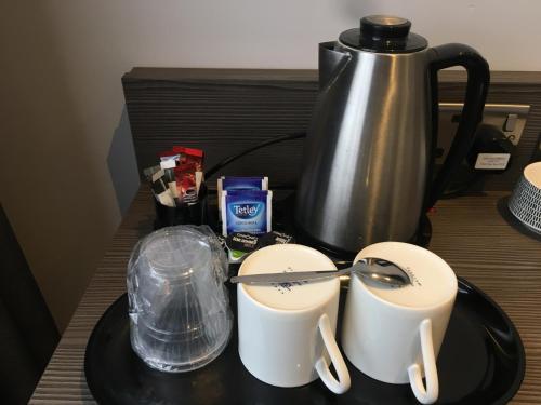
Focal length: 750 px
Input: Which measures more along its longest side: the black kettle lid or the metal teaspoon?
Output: That's the metal teaspoon.
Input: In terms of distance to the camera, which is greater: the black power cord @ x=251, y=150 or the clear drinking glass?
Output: It would be the black power cord.
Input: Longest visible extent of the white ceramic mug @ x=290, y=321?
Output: I'd say 4.2 in.
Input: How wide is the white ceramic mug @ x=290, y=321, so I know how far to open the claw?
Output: Looks like 3.0 in.
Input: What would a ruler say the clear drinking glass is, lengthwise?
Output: Estimated 4.8 in.
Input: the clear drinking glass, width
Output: 3.3 in or so.
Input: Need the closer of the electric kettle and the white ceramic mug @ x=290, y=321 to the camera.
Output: The white ceramic mug is the nearer one.
